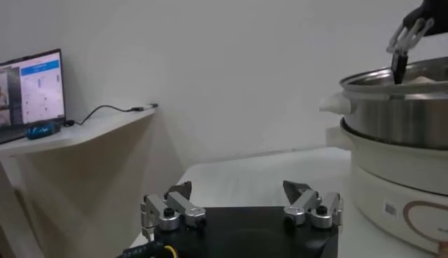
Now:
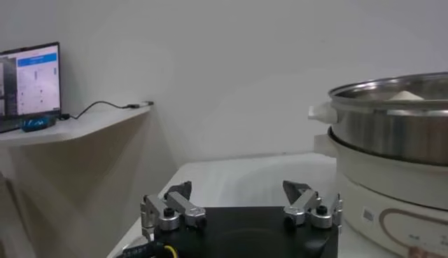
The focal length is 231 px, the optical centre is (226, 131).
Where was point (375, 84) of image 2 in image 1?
[388, 71]
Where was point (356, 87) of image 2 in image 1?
[368, 75]
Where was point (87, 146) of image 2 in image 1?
[93, 151]
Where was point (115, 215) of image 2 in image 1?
[124, 220]
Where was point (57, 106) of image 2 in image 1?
[62, 113]
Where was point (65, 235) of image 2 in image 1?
[76, 243]
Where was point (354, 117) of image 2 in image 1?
[369, 105]
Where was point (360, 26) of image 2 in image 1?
[366, 14]
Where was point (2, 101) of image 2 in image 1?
[7, 111]
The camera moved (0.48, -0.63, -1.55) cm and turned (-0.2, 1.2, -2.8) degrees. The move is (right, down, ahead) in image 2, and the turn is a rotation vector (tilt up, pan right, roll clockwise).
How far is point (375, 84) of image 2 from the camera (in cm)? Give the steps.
Same point in image 1: (388, 71)
Lens distortion: small
Without the rotation = (388, 71) rotated by (0.2, -1.2, 2.8) degrees = (384, 79)
Parallax in x = 384 - 375 = 9 px, too small to triangulate
Depth by eye: about 45.7 cm
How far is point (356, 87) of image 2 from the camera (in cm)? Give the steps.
Same point in image 1: (368, 75)
Lens distortion: small
Without the rotation = (368, 75) rotated by (0.2, -1.2, 2.8) degrees = (364, 82)
Parallax in x = 364 - 356 = 8 px, too small to triangulate
Depth by eye: about 45.3 cm
